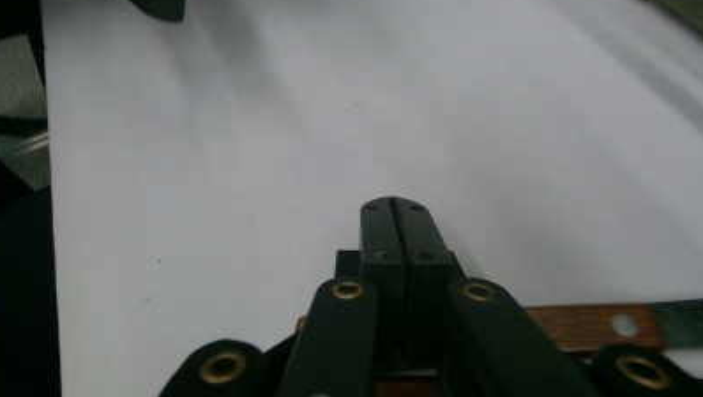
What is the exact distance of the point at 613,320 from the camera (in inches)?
3.97

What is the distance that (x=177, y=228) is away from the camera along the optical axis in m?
0.144

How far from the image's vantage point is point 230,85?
17.7 cm

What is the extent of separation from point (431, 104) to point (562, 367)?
4.75 inches

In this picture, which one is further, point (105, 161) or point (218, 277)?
point (105, 161)

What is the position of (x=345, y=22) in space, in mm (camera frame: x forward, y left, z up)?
(187, 3, 86)

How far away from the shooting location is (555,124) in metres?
0.143

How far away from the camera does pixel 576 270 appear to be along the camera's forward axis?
0.117 metres

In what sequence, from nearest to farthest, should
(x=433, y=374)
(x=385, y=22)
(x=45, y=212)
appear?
(x=433, y=374)
(x=385, y=22)
(x=45, y=212)

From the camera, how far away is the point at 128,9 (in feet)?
0.716

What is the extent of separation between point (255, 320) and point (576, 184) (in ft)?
0.385

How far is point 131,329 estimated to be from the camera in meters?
0.128

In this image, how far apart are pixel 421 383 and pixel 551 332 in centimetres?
4.2

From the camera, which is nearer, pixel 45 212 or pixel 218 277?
pixel 218 277

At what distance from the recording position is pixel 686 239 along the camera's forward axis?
0.385 feet

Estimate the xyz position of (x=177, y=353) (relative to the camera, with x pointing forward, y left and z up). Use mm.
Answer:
(122, 56, -50)

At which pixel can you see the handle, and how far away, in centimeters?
(585, 329), 10.0 centimeters
